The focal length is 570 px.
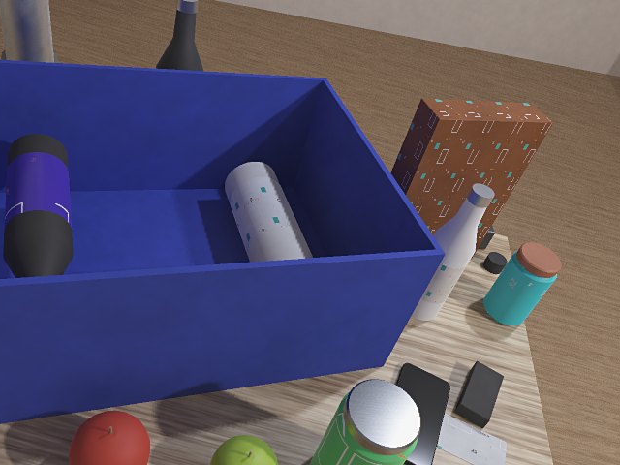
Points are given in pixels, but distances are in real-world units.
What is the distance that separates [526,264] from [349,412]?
1.384 feet

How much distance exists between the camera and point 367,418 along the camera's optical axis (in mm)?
551

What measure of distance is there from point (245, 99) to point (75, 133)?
259 mm

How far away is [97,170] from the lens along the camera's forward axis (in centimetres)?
88.8

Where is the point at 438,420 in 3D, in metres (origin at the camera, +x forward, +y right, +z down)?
(0.741, 0.164, 0.242)

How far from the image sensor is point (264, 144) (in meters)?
0.960

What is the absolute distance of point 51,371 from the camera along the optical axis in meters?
0.574

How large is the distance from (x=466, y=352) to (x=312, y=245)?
0.289m

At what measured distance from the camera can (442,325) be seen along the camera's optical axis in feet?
2.898

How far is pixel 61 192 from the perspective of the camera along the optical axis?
27.91 inches

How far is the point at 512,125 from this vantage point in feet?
2.677

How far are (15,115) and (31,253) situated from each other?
26.1 centimetres

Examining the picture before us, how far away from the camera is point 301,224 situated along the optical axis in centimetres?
97.6

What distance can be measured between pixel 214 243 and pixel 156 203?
125 mm

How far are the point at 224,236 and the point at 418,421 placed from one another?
456 millimetres

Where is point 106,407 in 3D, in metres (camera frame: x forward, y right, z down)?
(0.649, -0.234, 0.201)

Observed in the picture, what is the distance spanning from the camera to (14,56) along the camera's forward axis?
0.885 m

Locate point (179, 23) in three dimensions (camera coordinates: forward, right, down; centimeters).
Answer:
(83.0, -19.1, -30.5)
